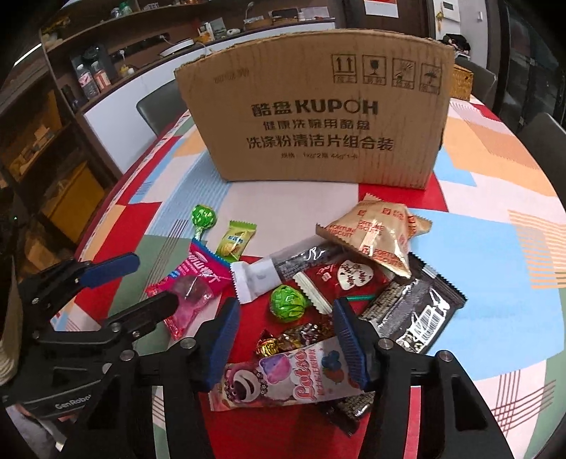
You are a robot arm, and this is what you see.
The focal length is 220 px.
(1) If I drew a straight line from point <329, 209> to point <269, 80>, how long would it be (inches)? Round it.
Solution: 5 inches.
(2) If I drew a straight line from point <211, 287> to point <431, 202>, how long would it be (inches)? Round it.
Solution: 9 inches.
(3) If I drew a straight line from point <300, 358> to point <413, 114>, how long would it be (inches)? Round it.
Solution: 7 inches.
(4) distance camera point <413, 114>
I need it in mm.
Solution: 124 millimeters.
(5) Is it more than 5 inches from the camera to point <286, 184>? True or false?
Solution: True.
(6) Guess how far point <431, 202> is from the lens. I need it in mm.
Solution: 181 millimeters.
